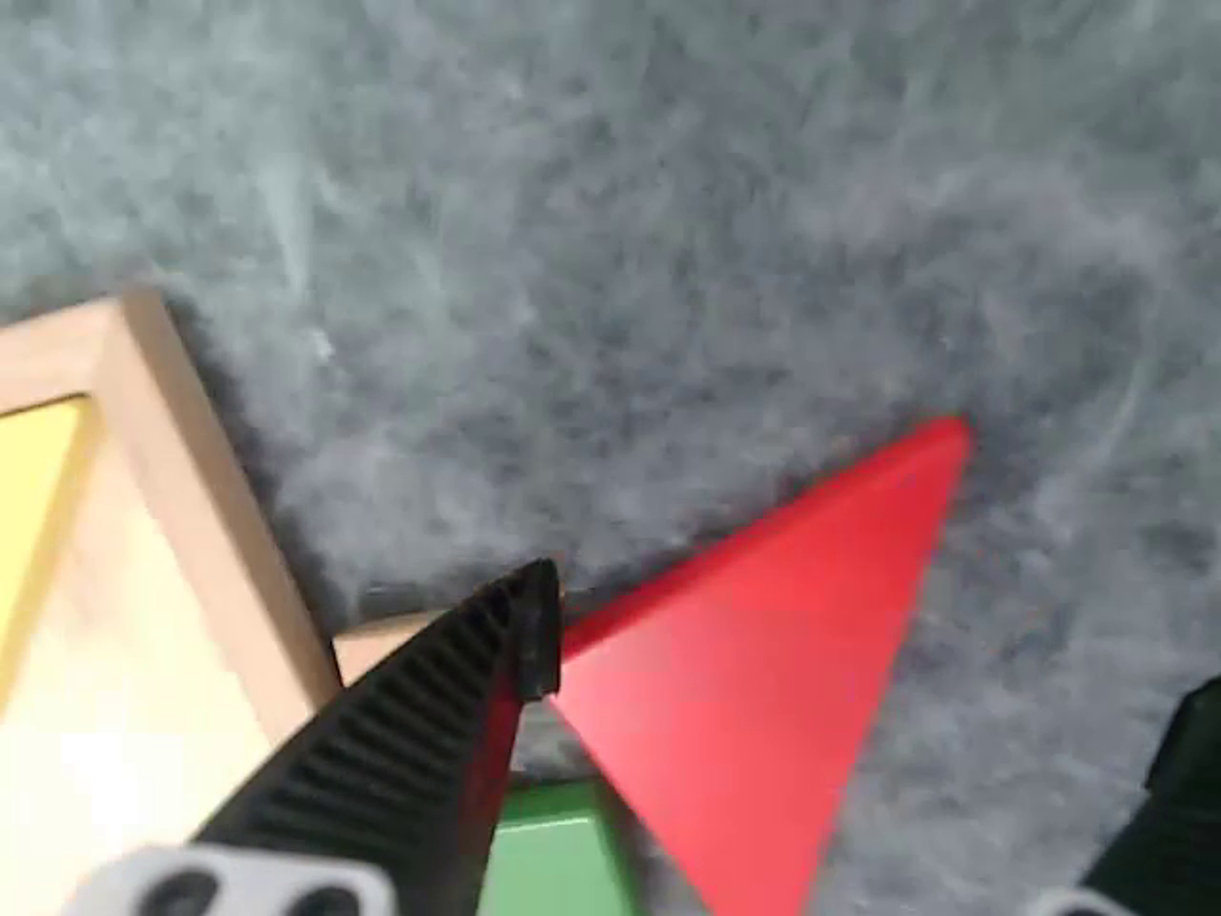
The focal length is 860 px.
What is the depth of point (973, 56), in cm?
10.2
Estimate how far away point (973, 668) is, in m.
0.13
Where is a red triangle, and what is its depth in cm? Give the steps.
Position in the image: (764, 668)
Edge pixels: (631, 592), (886, 685)
Apparent size = sqrt((886 - 631)^2 + (685 - 592)^2) = 271 px
Physical size ≈ 3.9 cm
Depth = focal length * physical size / apparent size = 860 * 3.9 / 271 = 12.4 cm
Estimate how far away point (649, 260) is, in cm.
11.3
